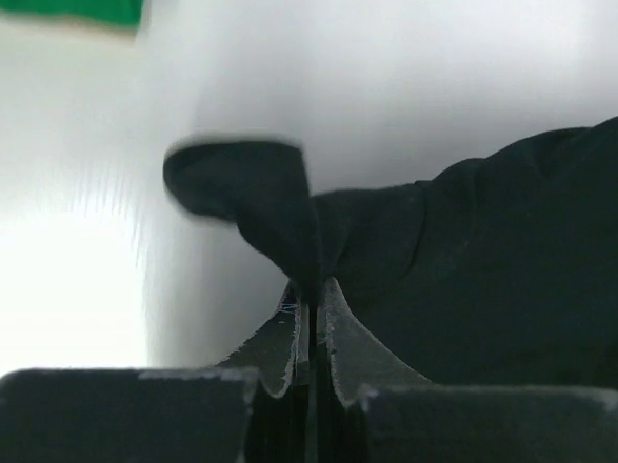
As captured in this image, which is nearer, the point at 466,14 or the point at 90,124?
the point at 90,124

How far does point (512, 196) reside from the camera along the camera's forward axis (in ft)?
0.930

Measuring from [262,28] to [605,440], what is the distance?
0.334 metres

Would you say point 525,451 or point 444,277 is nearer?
point 525,451

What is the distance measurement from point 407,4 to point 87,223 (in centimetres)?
28.5

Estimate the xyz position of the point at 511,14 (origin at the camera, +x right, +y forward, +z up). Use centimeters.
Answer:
(17.2, 38.1, 18.5)

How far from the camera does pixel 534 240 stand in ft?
0.935

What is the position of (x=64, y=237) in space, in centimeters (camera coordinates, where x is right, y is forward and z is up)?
(-15.6, 29.3, -0.4)

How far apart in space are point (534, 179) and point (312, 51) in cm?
17.8

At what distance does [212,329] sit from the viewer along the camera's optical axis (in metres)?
0.326

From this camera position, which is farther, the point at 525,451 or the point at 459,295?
the point at 459,295

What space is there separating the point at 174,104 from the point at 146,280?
0.120 m

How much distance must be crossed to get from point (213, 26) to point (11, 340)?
0.800 feet

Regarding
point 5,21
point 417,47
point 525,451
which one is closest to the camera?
point 525,451

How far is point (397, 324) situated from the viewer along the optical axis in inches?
11.00

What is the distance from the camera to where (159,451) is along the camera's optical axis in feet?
0.102

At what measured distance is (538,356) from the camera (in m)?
0.295

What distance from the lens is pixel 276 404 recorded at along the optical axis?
0.042m

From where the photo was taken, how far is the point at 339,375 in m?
0.073

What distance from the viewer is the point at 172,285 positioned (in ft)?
1.036

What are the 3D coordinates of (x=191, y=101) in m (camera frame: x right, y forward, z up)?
(-0.080, 0.309, 0.088)

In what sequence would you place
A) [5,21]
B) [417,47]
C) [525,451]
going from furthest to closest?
1. [417,47]
2. [5,21]
3. [525,451]

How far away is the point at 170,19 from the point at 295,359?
28.8 cm
